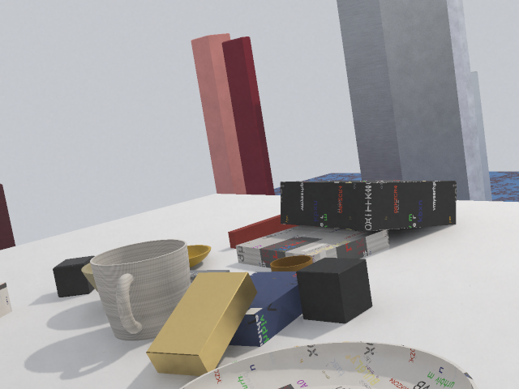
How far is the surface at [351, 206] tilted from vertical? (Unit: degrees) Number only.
11
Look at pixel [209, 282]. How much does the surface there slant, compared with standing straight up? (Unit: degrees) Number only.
66
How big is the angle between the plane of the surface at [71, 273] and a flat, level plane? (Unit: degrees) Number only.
90
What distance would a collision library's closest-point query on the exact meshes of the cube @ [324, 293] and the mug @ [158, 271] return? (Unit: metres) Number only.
0.095
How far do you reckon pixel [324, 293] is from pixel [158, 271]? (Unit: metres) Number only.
0.133
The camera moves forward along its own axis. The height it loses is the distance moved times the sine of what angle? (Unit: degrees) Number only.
8
